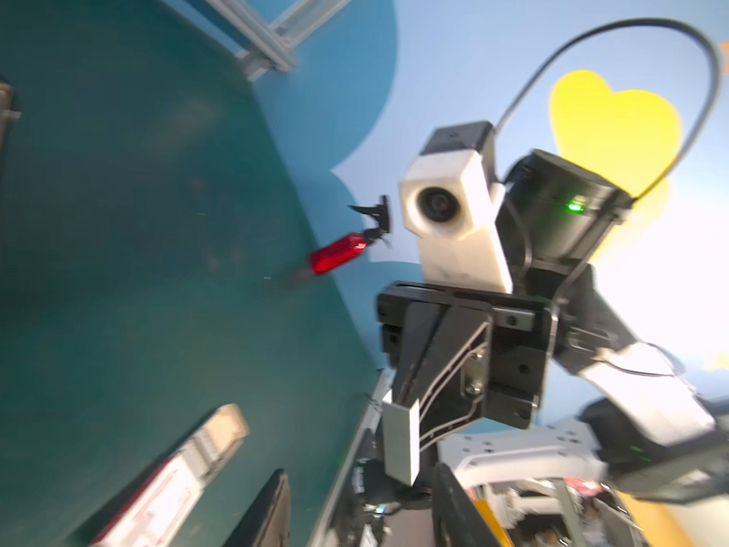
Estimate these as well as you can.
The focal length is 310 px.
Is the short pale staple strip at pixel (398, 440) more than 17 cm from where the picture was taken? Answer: no
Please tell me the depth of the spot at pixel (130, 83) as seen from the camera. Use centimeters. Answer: About 35.6 cm from the camera.
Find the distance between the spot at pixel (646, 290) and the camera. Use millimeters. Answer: 574 mm or so.
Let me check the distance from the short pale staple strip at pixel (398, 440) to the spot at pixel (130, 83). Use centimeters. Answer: 44.9 cm or so.
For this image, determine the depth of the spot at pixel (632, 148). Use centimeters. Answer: I'd estimate 53.5 cm.
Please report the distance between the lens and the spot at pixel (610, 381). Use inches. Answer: 10.1 in or so.
